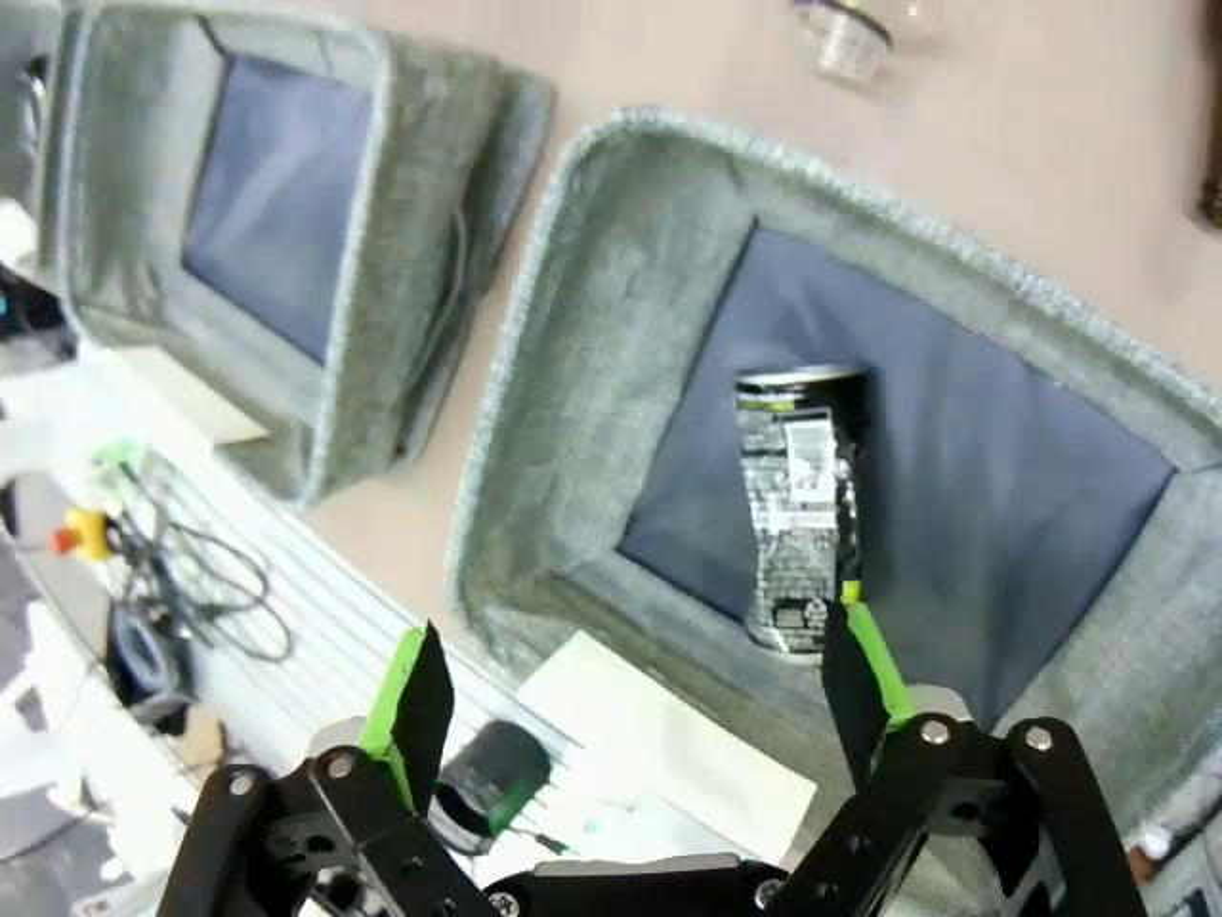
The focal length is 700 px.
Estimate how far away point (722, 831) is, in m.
0.244
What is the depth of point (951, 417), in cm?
26.0
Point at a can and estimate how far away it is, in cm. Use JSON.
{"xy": [804, 415], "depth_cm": 24.2}
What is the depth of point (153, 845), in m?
0.761
